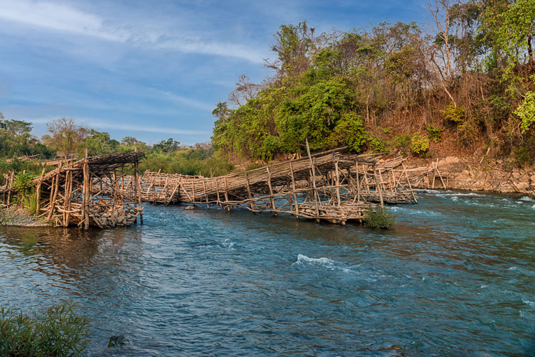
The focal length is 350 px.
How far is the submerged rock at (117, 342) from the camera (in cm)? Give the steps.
Endpoints: (107, 342), (127, 340)
Actual size ≈ 38.5 cm
Size in pixels = √((127 - 107)² + (342 - 340)²) = 20 px
Distance = focal length · actual size / size in pixels = 350 · 38.5 / 20 = 673.8 cm
